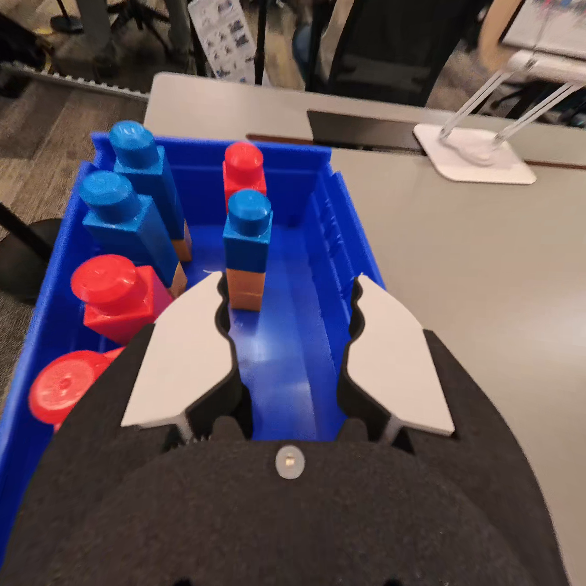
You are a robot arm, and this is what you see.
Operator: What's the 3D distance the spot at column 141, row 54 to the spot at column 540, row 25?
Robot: 100.1 in
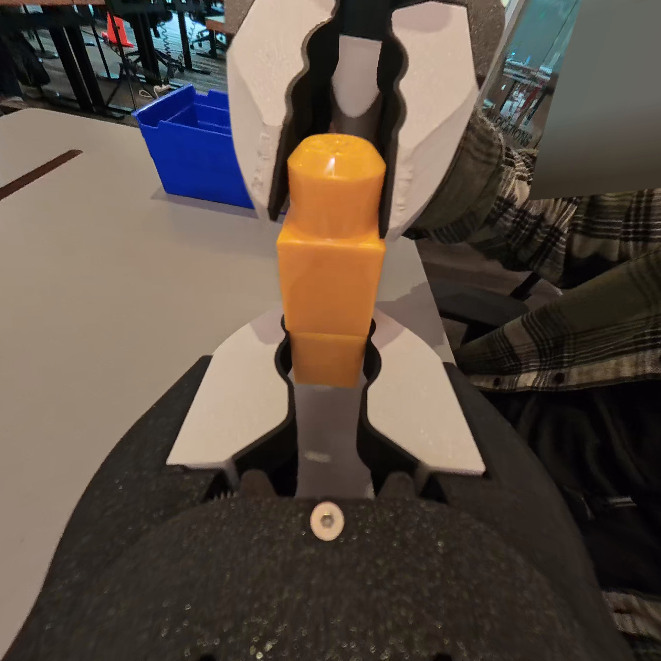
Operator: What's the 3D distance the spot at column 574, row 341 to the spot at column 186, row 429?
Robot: 14.8 in
